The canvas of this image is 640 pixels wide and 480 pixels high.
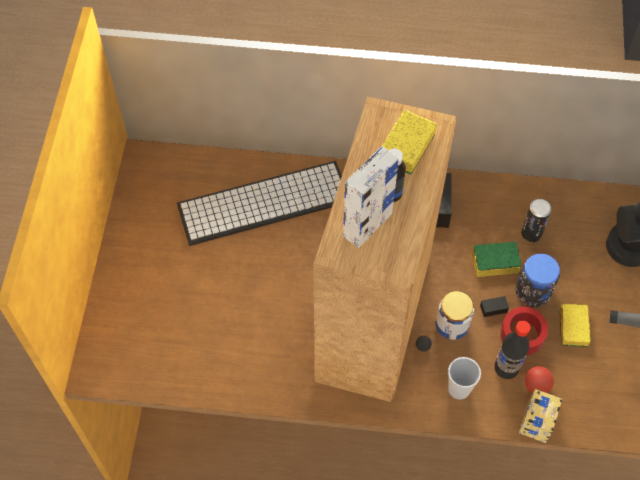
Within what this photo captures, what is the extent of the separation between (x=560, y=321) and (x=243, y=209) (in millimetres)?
844

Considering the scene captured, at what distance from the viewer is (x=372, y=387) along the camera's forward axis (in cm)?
238.9

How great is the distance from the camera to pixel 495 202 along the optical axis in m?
2.705

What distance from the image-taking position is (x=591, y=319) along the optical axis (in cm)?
254.0

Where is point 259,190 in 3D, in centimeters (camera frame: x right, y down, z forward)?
(-15.7, -12.9, 270.2)

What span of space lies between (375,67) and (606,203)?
0.731 m

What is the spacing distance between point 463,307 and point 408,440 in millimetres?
975

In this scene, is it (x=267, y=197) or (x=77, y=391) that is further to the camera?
(x=267, y=197)

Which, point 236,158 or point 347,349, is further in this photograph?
point 236,158

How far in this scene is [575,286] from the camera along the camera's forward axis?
2.585 metres

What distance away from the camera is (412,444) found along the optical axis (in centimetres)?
327.6

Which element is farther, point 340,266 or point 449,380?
point 449,380

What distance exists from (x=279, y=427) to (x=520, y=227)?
3.612 ft

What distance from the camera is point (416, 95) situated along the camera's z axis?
2536 millimetres

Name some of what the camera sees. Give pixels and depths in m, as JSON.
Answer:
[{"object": "bottle", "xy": [513, 352], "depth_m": 2.338}]

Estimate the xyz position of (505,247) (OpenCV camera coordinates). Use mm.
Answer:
(463, 19, 2593)

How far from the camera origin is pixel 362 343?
7.193 ft

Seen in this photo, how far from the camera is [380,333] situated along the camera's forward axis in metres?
2.125
